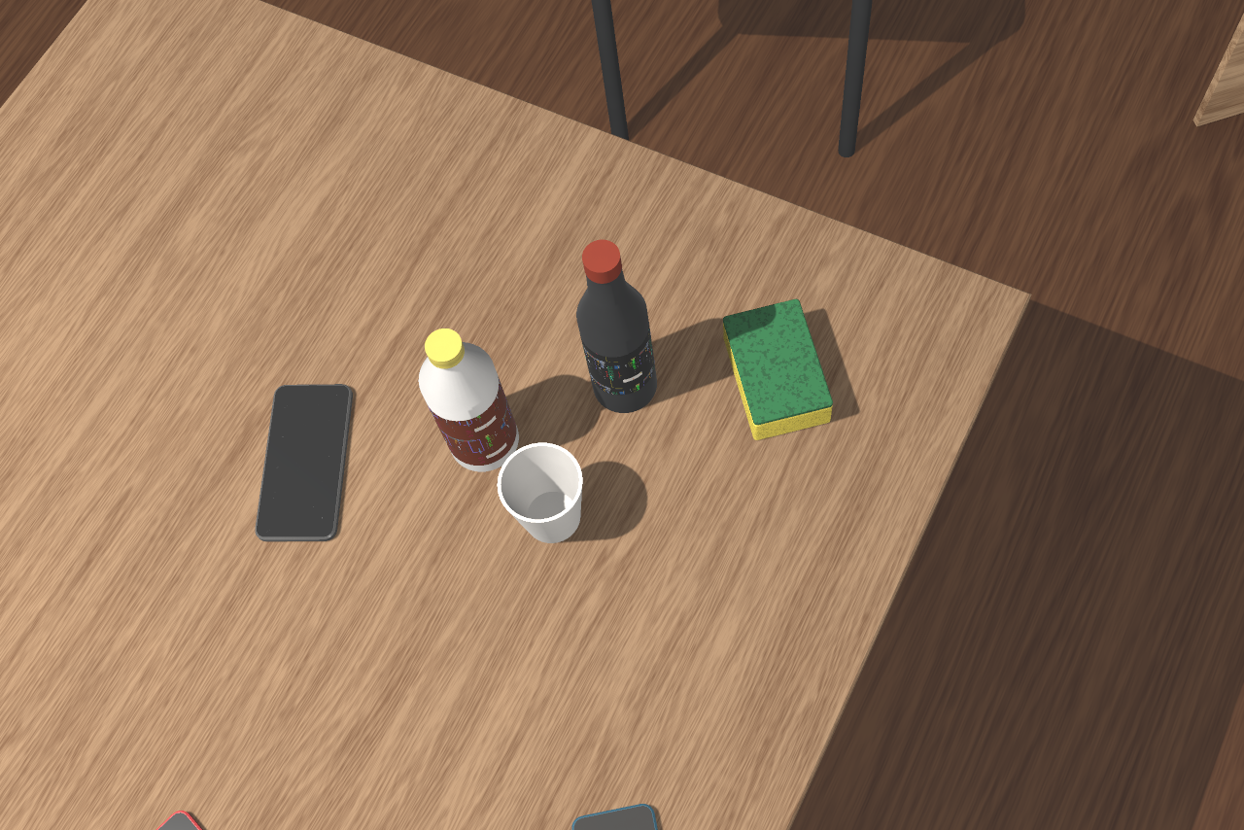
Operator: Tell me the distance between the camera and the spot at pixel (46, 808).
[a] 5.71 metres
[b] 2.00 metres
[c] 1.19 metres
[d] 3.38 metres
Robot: c
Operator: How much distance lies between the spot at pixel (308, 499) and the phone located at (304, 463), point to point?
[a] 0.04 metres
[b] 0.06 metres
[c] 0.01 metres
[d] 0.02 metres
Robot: a
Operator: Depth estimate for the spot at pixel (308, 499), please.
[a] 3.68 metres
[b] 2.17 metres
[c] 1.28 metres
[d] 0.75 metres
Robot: c
